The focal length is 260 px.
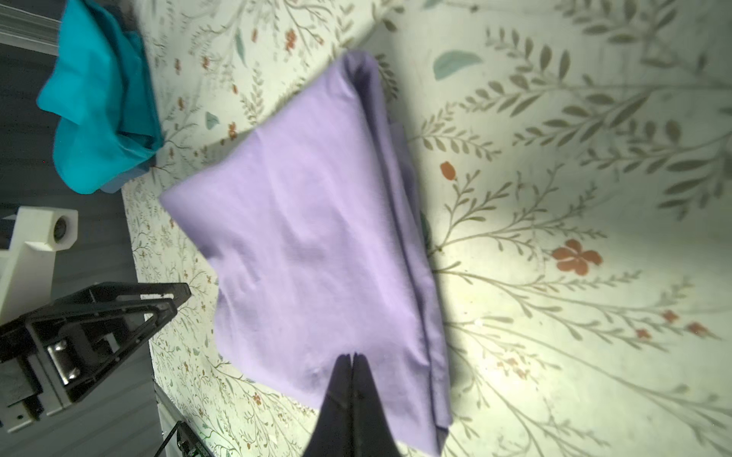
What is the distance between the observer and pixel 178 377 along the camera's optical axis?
0.502m

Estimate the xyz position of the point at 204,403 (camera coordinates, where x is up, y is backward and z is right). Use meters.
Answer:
(-0.282, -0.427, -0.247)

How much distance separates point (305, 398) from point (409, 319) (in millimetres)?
94

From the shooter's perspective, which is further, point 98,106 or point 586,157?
point 98,106

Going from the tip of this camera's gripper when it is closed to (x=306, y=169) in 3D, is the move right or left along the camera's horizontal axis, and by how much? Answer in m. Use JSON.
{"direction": "left", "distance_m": 0.027}

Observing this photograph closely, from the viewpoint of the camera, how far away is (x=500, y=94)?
4.53 inches

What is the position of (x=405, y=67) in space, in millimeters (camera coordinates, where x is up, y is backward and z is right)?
(79, -140, 28)

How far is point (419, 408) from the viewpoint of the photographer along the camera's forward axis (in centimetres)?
13.7

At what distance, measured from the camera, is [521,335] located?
123 mm

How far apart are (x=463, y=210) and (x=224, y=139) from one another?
0.806 ft

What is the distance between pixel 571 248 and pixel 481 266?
3.7cm

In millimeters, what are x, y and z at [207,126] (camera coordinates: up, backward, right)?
(101, -287, -163)

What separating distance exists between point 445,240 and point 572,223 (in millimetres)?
53

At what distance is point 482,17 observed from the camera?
0.115m

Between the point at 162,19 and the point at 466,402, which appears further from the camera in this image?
the point at 162,19

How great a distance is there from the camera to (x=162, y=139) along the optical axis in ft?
1.221

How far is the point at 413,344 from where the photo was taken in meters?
0.140

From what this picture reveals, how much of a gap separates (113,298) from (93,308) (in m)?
0.066

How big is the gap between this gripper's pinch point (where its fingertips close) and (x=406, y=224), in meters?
0.069

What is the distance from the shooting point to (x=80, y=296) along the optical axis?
0.226 meters

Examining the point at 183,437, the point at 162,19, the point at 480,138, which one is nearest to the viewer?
the point at 480,138

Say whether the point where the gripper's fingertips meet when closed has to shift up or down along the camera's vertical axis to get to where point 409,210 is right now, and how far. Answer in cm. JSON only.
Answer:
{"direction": "up", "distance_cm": 5.7}

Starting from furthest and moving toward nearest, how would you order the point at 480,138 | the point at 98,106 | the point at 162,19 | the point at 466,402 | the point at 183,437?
the point at 183,437 > the point at 98,106 > the point at 162,19 > the point at 466,402 > the point at 480,138

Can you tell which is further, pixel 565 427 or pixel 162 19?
pixel 162 19

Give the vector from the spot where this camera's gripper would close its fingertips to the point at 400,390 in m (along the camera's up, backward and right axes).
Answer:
(-0.037, -0.049, 0.028)

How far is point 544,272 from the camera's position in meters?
0.114

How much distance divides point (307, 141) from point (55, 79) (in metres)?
0.535
